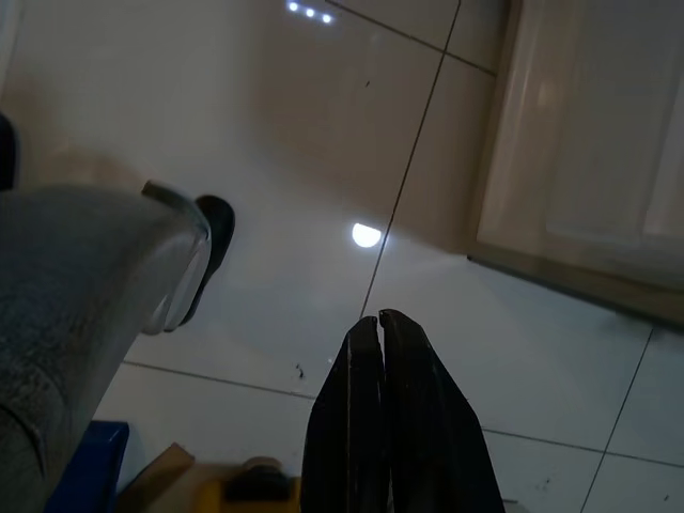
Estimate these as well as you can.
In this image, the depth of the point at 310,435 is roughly 2.9 inches.
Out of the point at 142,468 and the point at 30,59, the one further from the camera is the point at 142,468.
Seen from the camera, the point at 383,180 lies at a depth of 26.2 inches.
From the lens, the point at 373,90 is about 25.2 inches away.
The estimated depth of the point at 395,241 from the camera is 26.9 inches.
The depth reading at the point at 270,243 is 25.7 inches.
